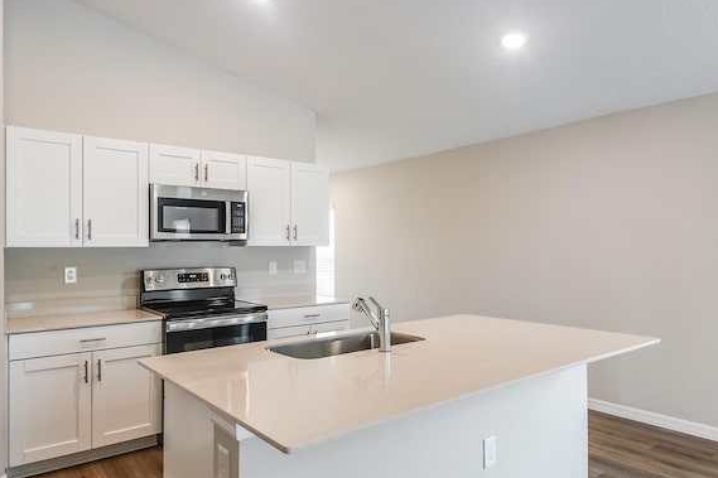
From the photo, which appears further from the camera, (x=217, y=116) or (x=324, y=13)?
(x=217, y=116)

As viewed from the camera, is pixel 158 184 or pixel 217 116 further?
pixel 217 116

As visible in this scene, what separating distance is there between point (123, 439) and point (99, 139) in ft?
6.24

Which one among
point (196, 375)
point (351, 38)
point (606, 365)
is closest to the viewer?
point (196, 375)

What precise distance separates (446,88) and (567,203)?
142cm

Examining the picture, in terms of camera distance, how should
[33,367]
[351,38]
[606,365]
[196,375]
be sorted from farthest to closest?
[606,365]
[351,38]
[33,367]
[196,375]

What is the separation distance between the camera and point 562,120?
4100 mm

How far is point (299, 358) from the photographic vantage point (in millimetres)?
2158

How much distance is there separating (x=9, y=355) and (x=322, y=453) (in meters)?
2.07

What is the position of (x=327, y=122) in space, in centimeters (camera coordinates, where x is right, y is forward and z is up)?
(-31, 486, 113)

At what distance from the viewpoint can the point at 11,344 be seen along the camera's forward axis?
269 centimetres

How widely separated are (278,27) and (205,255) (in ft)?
6.01

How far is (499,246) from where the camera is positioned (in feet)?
15.5

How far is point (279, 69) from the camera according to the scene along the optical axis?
3.91 metres

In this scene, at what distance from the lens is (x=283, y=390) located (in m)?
1.56

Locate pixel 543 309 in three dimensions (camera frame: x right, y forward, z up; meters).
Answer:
(1.61, 4.34, -0.62)

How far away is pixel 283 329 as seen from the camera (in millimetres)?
3825

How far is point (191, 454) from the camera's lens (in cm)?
177

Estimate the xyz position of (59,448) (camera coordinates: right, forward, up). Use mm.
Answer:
(-1709, 2822, -1198)

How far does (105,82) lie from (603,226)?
12.7 feet

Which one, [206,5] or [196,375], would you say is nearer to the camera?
[196,375]

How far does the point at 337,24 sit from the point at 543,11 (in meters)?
1.23

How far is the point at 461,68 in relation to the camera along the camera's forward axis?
137 inches
